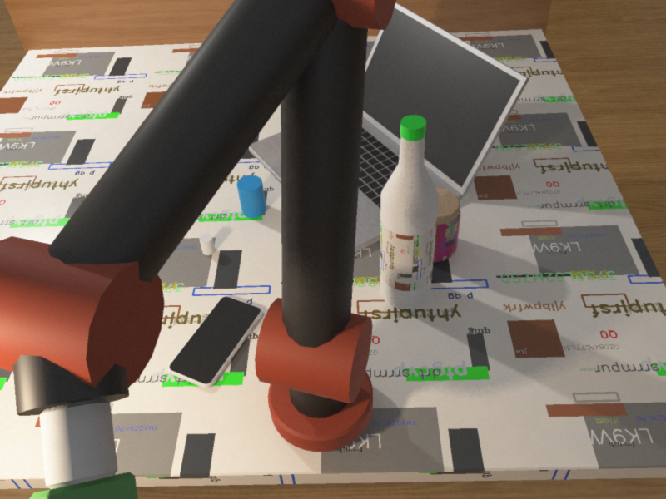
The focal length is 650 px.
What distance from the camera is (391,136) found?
4.069ft

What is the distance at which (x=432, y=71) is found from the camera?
116.5cm

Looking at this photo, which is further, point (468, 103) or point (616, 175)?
point (616, 175)

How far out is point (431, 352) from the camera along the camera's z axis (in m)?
0.901

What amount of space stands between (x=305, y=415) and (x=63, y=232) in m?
0.417

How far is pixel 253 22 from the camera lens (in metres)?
0.499

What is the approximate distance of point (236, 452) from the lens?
807 mm

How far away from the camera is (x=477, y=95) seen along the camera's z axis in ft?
3.583

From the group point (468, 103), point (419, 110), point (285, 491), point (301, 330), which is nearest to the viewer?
point (301, 330)

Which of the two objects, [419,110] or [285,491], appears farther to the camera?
[285,491]

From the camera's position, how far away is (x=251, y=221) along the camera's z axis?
1109 millimetres

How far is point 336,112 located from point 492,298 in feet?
1.612

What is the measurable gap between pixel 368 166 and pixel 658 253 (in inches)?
44.75

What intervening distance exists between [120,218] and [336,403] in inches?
16.03

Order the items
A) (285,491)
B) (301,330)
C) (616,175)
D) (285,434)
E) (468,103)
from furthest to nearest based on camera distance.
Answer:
(616,175) → (285,491) → (468,103) → (285,434) → (301,330)

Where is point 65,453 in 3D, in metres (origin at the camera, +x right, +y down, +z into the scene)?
(-0.186, 0.142, 0.451)

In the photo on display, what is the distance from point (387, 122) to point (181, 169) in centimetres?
81.5

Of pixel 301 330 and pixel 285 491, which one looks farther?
pixel 285 491

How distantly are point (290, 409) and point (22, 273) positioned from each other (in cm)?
42.4

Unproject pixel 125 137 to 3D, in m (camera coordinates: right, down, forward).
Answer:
(-0.418, -0.225, 1.306)

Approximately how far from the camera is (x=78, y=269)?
1.521ft

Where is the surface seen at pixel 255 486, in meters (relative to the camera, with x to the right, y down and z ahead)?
(-0.173, 0.525, 1.440)

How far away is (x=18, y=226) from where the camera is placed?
3.700 ft
